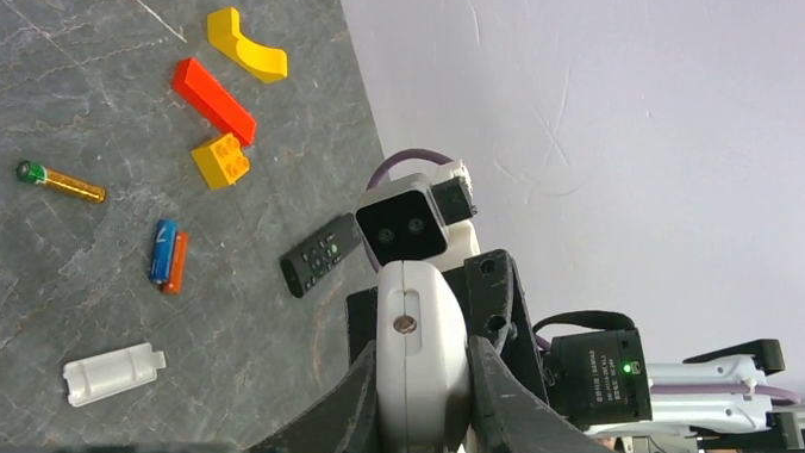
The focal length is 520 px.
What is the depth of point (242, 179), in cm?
43.4
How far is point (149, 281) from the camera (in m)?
0.330
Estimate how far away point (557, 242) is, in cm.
78.3
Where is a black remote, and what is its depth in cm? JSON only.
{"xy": [320, 253], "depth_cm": 51.4}
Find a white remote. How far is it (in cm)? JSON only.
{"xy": [419, 298], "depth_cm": 11.9}
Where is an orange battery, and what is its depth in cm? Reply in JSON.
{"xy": [176, 262], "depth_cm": 34.2}
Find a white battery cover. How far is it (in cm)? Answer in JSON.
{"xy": [110, 373], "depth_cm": 29.3}
